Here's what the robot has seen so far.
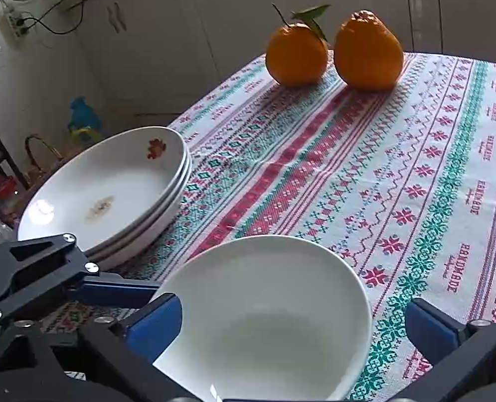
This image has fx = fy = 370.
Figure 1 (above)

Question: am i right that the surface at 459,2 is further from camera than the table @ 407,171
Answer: Yes.

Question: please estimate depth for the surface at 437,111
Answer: Around 340 millimetres.

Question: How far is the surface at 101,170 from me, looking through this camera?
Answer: Around 396 millimetres.

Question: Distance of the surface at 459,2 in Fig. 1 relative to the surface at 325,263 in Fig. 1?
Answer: Around 967 millimetres.

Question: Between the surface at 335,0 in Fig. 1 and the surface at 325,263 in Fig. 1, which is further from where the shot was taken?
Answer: The surface at 335,0 in Fig. 1.

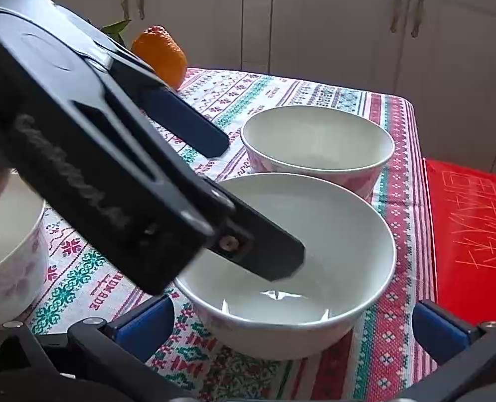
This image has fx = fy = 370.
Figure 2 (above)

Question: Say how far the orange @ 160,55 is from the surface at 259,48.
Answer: Around 688 millimetres.

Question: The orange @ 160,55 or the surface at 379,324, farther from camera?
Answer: The orange @ 160,55.

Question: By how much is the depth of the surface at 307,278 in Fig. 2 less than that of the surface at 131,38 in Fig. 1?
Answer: 1303 millimetres.

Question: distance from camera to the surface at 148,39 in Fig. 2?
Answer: Around 429 millimetres.

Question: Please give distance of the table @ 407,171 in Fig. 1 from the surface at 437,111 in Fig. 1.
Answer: Around 109 millimetres.

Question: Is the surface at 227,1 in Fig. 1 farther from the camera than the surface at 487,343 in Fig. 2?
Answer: Yes.

